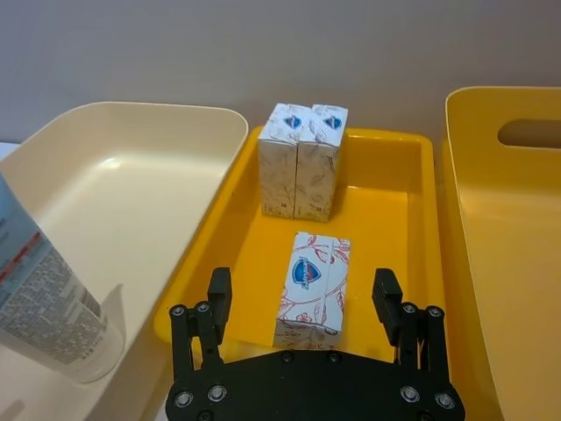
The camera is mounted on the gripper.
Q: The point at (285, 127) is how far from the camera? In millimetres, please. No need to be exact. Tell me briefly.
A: 303 mm from the camera.
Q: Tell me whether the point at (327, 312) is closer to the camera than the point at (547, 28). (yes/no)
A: Yes.
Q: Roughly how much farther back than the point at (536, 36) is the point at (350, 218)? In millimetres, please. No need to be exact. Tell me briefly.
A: Around 89 mm, I think.
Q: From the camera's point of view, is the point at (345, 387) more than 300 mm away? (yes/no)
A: No.
